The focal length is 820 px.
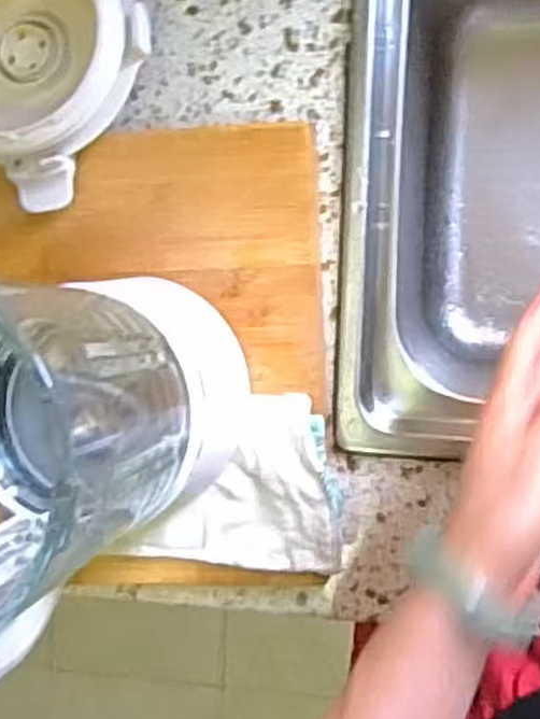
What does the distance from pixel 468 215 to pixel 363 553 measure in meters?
0.315

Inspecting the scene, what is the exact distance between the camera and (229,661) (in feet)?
4.696

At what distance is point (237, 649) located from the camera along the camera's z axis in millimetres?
1428

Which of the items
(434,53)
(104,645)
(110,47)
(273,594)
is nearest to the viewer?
(110,47)

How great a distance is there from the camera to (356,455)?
54.4 centimetres

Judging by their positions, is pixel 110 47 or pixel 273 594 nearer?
pixel 110 47

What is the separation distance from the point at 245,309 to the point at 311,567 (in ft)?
0.538

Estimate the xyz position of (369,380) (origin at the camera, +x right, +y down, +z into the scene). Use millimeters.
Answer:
(66, 13, 540)

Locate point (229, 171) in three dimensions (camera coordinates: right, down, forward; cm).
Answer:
(-2.5, -12.2, 52.8)

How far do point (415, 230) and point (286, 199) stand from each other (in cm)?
19.1

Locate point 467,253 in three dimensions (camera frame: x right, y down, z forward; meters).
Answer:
(0.175, -0.094, 0.708)

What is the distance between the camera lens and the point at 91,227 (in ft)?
1.796

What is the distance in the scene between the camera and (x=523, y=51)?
26.20 inches

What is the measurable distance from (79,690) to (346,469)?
111.0 cm

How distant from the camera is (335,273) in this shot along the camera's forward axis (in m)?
0.536

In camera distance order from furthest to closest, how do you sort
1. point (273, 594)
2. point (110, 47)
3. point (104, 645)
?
1. point (104, 645)
2. point (273, 594)
3. point (110, 47)

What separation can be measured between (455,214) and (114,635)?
103.0 cm

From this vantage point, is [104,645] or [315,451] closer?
[315,451]

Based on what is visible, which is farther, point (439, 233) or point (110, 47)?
point (439, 233)

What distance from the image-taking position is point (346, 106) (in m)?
0.522

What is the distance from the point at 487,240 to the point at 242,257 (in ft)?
0.907

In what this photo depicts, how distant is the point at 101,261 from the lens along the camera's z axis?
0.548 m

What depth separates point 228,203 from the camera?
52.9cm
